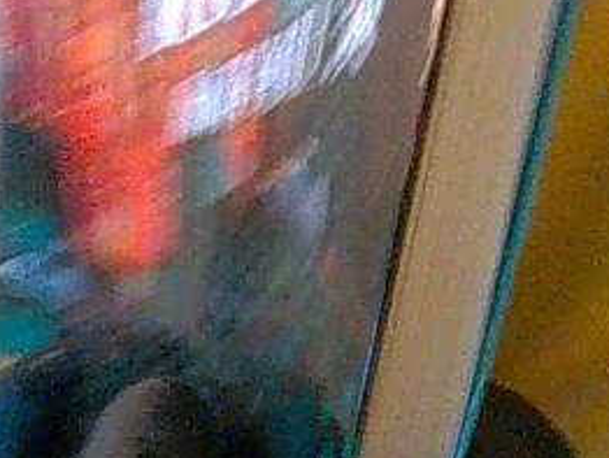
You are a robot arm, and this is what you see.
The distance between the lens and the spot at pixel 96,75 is 0.16 meters.
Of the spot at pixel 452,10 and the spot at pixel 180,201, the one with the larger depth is the spot at pixel 180,201.
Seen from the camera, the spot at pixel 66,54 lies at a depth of 0.17 meters.
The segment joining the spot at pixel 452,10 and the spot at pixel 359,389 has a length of 0.03 meters.
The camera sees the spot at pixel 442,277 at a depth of 0.07 meters.
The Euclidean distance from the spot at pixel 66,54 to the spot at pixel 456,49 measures 0.12 meters.
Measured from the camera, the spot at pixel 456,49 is 0.07 meters away.
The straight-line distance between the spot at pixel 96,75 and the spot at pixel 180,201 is 0.04 meters.
